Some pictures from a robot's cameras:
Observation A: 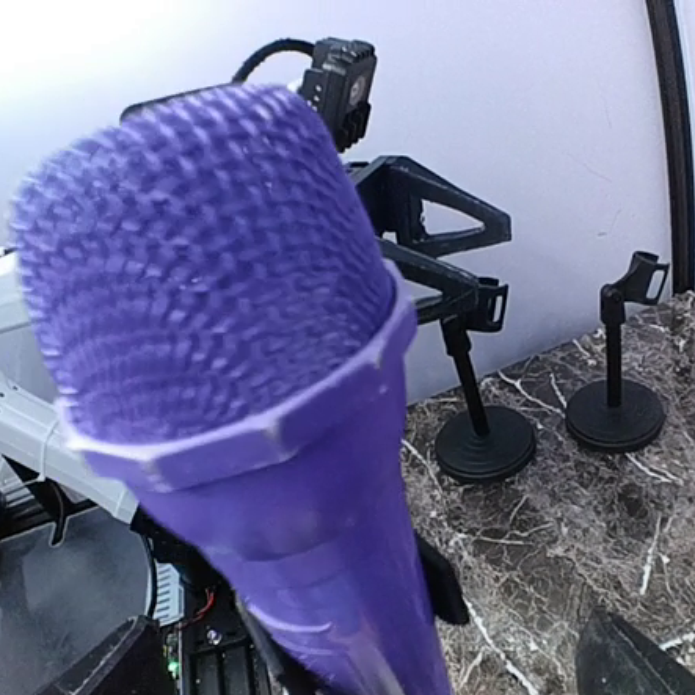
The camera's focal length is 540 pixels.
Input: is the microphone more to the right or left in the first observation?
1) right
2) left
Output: 2
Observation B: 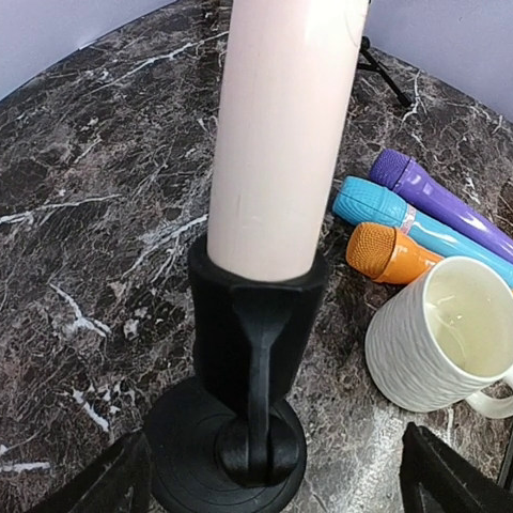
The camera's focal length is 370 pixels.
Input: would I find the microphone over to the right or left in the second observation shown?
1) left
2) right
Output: 2
